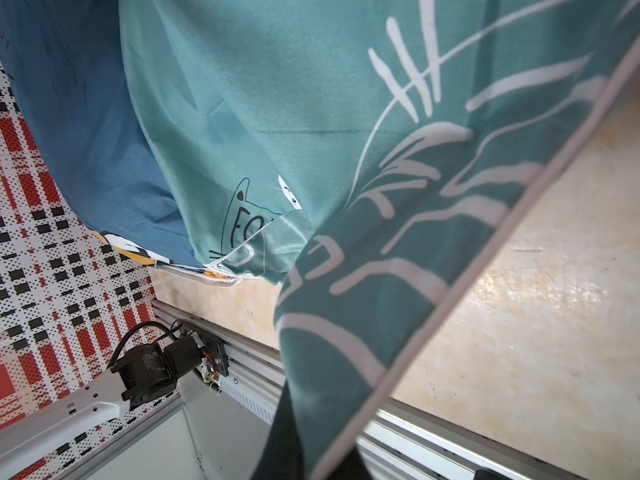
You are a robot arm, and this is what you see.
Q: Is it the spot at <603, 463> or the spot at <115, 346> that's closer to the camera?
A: spot at <603, 463>
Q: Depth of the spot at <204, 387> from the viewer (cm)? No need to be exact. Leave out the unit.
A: 60
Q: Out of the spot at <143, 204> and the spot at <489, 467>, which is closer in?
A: spot at <489, 467>
